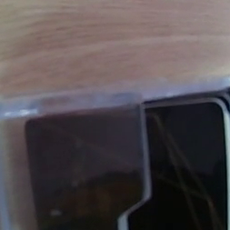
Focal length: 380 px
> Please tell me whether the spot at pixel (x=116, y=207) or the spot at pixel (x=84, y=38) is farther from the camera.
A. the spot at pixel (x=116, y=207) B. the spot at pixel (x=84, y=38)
B. the spot at pixel (x=84, y=38)
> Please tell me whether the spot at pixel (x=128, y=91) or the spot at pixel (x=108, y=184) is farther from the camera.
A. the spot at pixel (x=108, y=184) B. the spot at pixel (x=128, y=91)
B. the spot at pixel (x=128, y=91)
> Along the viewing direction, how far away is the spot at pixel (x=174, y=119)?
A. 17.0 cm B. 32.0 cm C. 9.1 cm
C. 9.1 cm
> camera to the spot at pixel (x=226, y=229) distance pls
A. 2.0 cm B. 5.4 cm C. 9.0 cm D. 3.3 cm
C. 9.0 cm
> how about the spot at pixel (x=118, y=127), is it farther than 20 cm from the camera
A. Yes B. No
B. No
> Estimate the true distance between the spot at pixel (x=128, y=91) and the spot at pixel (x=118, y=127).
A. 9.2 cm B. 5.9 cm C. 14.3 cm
B. 5.9 cm
